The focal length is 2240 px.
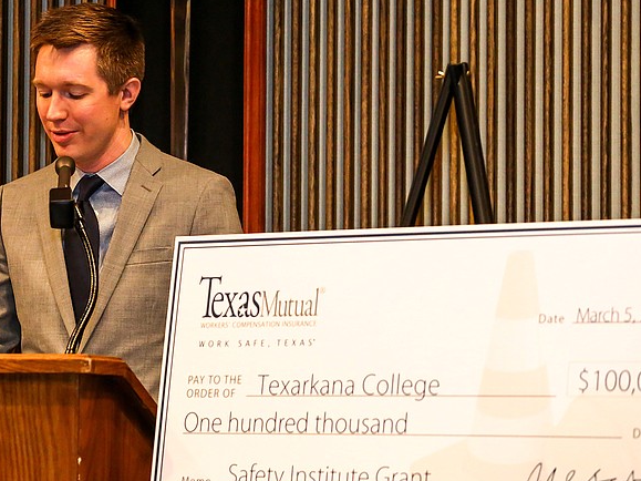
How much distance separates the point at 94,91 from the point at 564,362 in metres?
2.20

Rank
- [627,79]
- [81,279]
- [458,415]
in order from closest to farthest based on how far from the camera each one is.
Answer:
[458,415] < [81,279] < [627,79]

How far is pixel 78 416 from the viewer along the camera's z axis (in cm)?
352

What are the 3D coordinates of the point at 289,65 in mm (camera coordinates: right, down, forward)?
(-95, -536, 6865)

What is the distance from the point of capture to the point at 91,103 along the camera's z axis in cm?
517

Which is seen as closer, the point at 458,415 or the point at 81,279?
the point at 458,415

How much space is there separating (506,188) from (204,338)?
2.96 m

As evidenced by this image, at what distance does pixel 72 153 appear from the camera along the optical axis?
5226 mm

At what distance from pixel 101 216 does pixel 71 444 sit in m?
1.70

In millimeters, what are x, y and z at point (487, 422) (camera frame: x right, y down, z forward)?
(241, 263, 3227)

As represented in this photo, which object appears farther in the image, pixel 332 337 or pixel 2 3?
pixel 2 3

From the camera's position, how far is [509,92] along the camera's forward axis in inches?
258

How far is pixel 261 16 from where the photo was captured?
6.82 metres

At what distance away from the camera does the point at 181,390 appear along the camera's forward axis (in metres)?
3.67

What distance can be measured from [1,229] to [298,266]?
173 centimetres

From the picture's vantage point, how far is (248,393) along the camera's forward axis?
3.56 metres

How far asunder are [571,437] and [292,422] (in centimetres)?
52

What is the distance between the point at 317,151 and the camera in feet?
22.4

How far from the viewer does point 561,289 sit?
327cm

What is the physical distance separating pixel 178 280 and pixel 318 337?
37 centimetres

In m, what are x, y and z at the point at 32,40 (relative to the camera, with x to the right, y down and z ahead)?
(-0.68, -0.47, 5.27)

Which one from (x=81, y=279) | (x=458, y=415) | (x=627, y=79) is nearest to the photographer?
(x=458, y=415)

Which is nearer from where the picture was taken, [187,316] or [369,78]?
[187,316]
